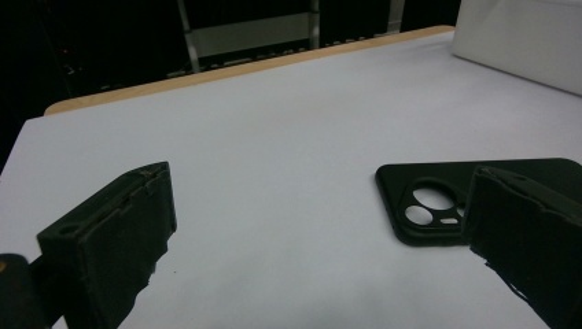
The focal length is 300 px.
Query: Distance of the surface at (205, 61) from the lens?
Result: About 1.714 m from the camera.
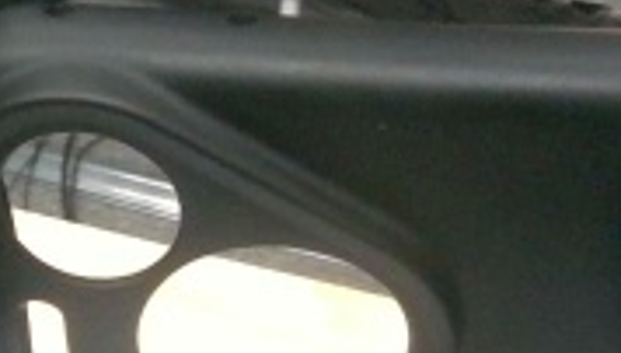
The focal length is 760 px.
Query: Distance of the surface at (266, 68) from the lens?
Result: About 0.068 m from the camera.
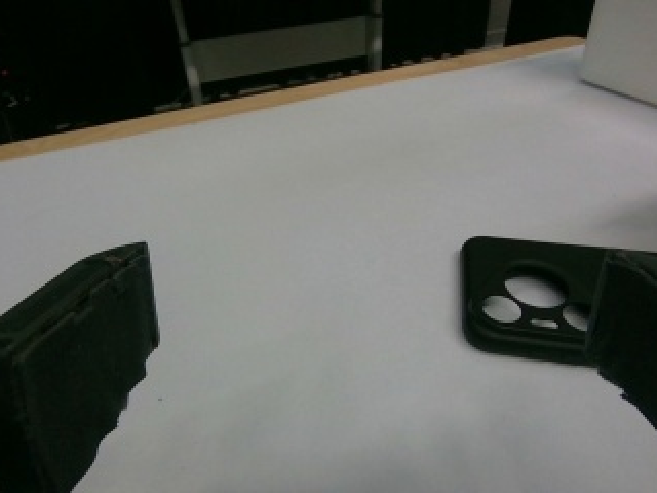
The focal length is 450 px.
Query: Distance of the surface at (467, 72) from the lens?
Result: About 0.500 m from the camera.
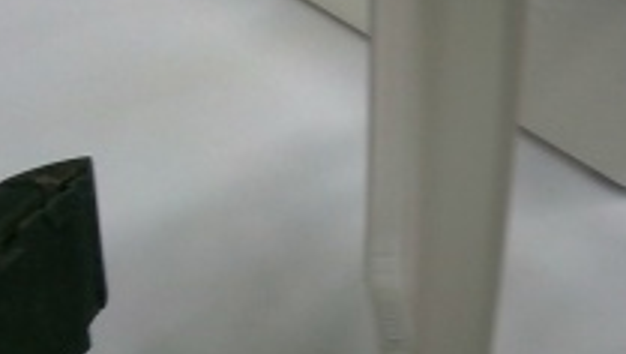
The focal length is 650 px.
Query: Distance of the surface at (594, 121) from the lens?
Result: About 0.310 m from the camera.
